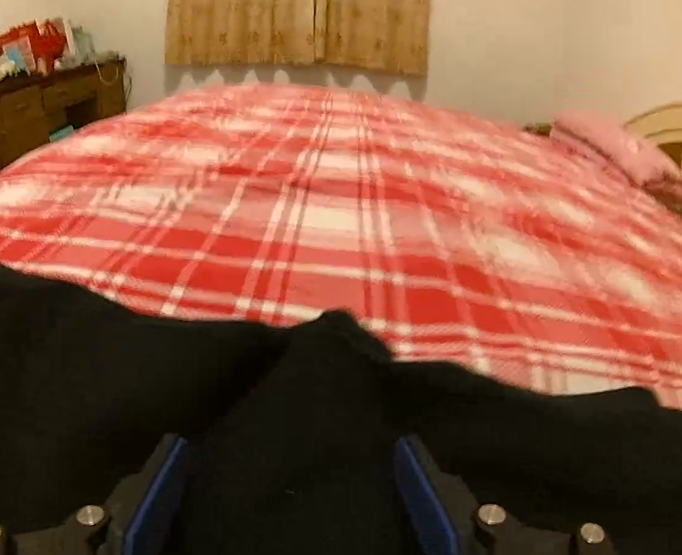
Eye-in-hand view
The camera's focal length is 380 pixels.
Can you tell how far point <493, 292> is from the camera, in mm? 235 millimetres
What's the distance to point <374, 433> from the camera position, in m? 0.107 metres
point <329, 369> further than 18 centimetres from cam Nope
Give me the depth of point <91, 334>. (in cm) 13.1 centimetres
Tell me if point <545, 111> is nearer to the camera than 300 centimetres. Yep
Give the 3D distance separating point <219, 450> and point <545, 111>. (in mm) 2553 millimetres
